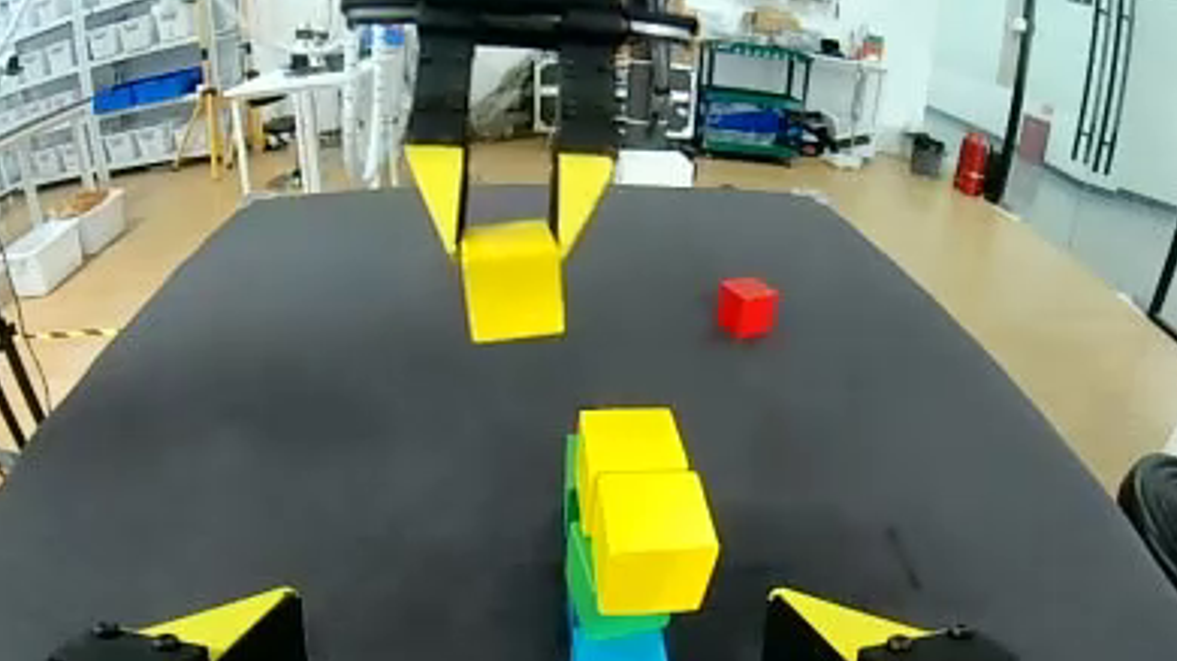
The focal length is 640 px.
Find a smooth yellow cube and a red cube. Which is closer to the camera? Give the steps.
Smooth yellow cube: at (620, 442), depth ≈ 19.6 cm
Red cube: at (749, 306), depth ≈ 41.6 cm
Compare the depths: 19.6 < 41.6
Closer to the camera: smooth yellow cube
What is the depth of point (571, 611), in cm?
22.8
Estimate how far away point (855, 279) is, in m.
0.516
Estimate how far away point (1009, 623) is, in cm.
22.1
